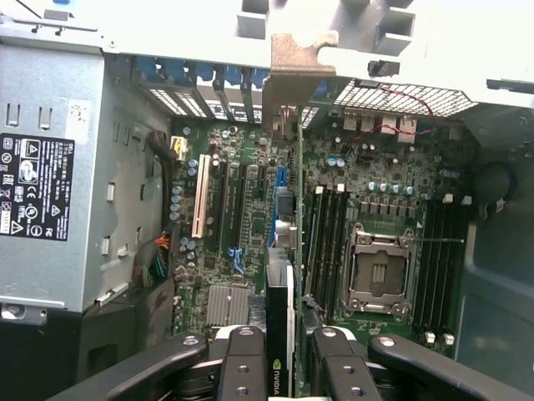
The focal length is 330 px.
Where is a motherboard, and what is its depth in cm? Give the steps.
Position in the image: (386, 198)
Opposite edges: (169, 215), (464, 238)
Size in the image = sqrt((464 - 169)^2 + (238 - 215)^2) = 296 px
Actual size ≈ 31.7 cm
Depth = focal length * actual size / size in the image = 330 * 31.7 / 296 = 35.3 cm
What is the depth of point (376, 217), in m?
0.352
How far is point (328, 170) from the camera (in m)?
0.351
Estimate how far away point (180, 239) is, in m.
0.348
